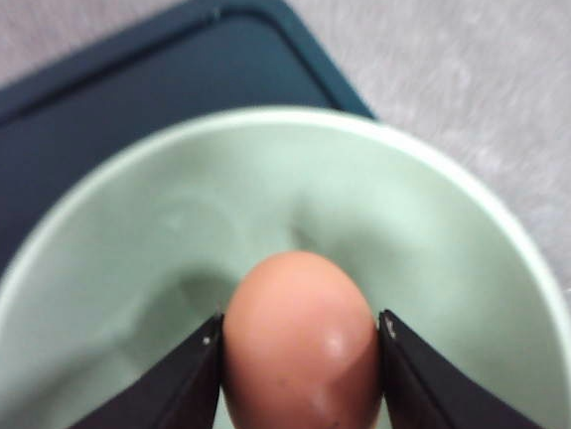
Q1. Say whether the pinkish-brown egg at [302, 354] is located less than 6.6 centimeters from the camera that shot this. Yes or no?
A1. No.

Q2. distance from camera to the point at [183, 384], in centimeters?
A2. That's 8.9 centimeters.

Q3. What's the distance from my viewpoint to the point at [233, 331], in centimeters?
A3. 10.9 centimeters.

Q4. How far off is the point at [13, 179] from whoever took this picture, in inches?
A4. That's 6.6 inches.

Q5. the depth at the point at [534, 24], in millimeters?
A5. The camera is 209 millimeters from the point at [534, 24].

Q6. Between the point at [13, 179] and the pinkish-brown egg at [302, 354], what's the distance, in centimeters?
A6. I'd say 13.0 centimeters.

